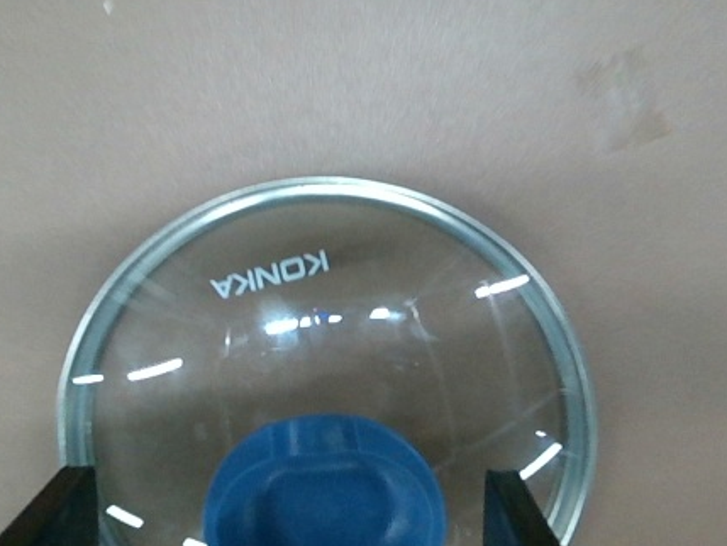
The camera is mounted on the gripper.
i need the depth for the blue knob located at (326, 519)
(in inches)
I'd estimate 6.5 in.
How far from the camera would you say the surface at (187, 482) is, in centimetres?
It's about 21.9 cm away.
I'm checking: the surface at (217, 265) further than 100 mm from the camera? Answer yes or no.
yes
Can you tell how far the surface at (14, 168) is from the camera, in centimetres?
20.2 cm, roughly.
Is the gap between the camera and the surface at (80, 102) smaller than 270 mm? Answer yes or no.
yes
